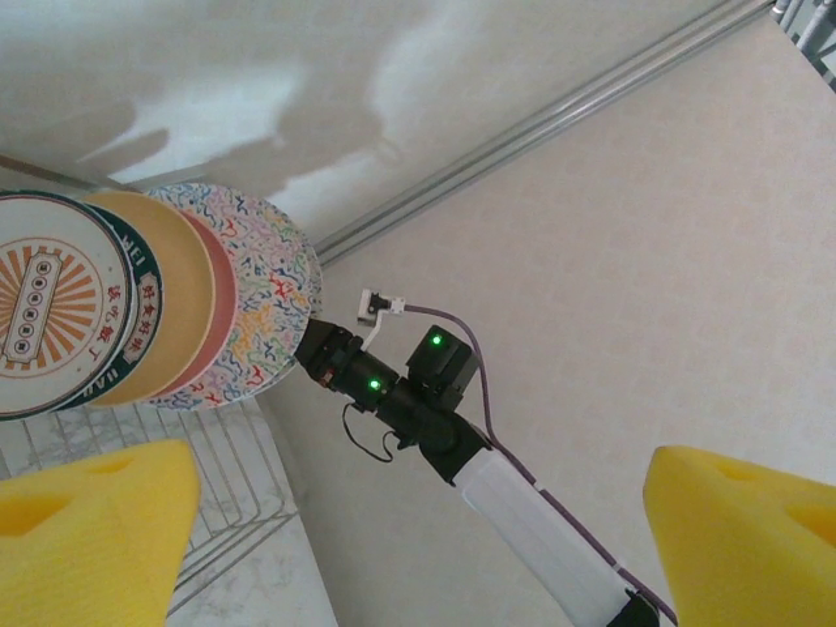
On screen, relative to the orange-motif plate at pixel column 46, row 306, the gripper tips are lower.
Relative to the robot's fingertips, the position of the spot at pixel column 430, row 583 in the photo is lower.
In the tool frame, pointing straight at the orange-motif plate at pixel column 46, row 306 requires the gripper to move down.
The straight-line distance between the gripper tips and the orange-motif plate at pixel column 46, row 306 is 0.423m.
